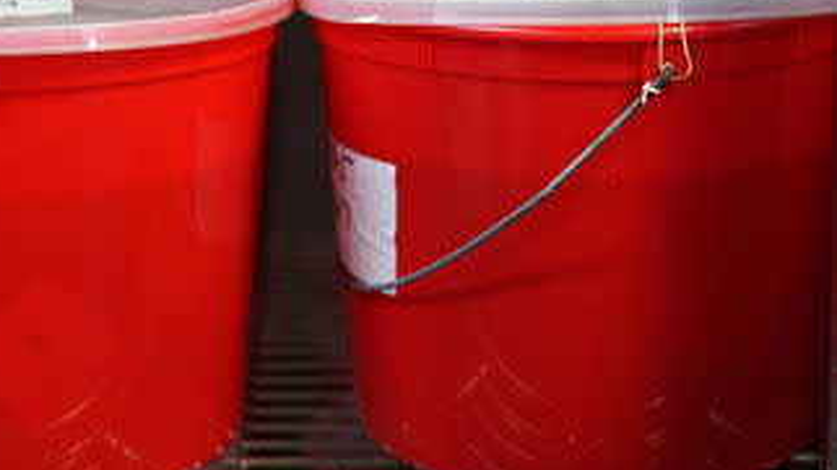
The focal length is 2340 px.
Operator: Work out how far the bucket handle at (557, 180) is from the camera's viewpoint.
Robot: 91.7 cm
